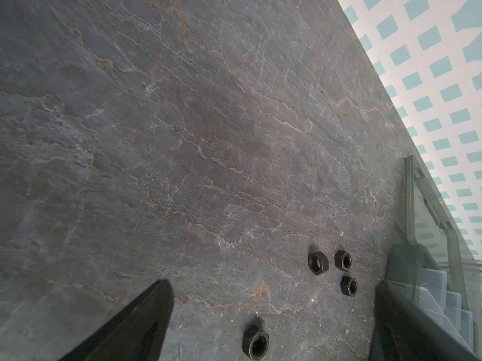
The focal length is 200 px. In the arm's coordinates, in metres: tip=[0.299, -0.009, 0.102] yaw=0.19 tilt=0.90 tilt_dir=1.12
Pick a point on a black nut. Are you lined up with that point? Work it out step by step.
Black nut: at (255, 338)
Spot straight below the gripper: (199, 263)
Error right in the image ≈ 0.048 m
Error up in the image ≈ -0.059 m
Image right, in the arm's axes = (cos(yaw), sin(yaw)) = (cos(0.19), sin(0.19)) = (0.982, 0.189)
Image up, in the arm's axes = (-sin(yaw), cos(yaw)) = (-0.189, 0.982)
Move = error right × image right + error up × image up = 0.048 × (0.982, 0.189) + (-0.059) × (-0.189, 0.982) = (0.058, -0.049) m
New position = tip + move = (0.299, -0.009) + (0.058, -0.049) = (0.357, -0.058) m
Length of the move = √(0.058² + (-0.049)²) = 0.076 m
Lined up (within 0.02 m)? 0.076 ≥ 0.02, so no
